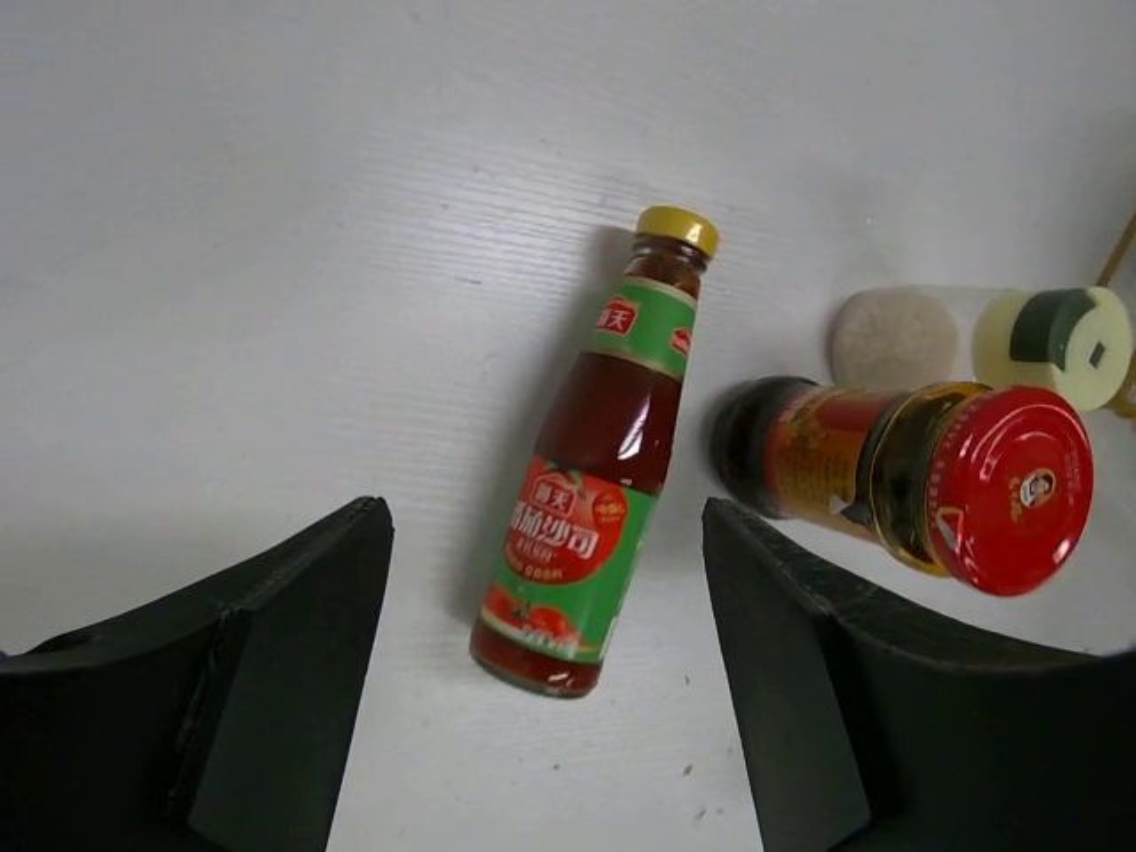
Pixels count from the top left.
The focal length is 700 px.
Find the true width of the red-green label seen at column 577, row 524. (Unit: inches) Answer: Edge to edge, the red-green label seen at column 577, row 524 spans 1.9 in.
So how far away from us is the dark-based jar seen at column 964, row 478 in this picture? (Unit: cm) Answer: The distance between the lens and the dark-based jar seen at column 964, row 478 is 19.7 cm.
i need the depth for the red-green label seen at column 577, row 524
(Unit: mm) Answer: Measured from the camera, the red-green label seen at column 577, row 524 is 248 mm away.
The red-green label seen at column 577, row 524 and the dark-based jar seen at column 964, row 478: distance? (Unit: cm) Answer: Straight-line distance, the red-green label seen at column 577, row 524 to the dark-based jar seen at column 964, row 478: 12.3 cm.
